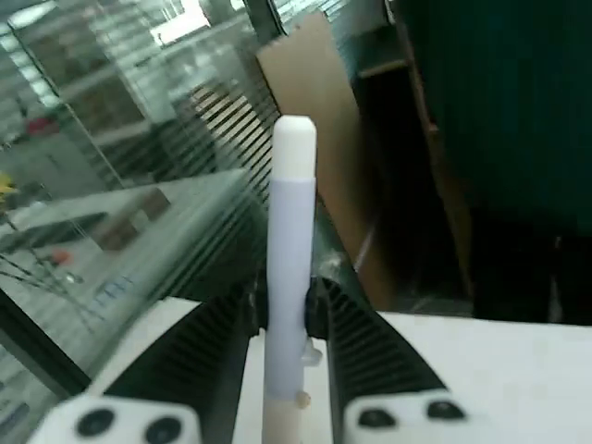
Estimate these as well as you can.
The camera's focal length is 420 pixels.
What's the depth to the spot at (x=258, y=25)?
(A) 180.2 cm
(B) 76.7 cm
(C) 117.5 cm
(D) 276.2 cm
(C)
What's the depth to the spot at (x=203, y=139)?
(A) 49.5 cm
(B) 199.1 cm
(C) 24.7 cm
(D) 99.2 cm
(D)
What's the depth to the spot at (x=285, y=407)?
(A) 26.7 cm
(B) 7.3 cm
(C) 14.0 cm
(C)
